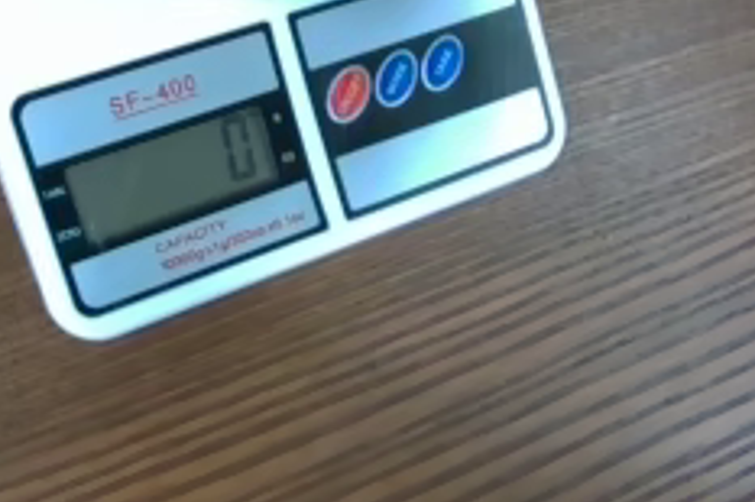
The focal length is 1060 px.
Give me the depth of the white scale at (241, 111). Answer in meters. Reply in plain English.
The white scale at (241, 111) has a depth from the camera of 0.263 meters.

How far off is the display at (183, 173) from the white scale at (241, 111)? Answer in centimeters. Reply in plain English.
The segment joining the white scale at (241, 111) and the display at (183, 173) has a length of 2.1 centimeters.

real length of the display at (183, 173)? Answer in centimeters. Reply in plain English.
Measured end to end, the display at (183, 173) is approximately 5.2 centimeters.

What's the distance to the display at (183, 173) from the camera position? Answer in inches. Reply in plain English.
The distance between the lens and the display at (183, 173) is 10.2 inches.

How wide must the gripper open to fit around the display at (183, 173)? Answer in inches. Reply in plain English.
A grasp on the display at (183, 173) requires a jaw opening of about 0.8 inches.

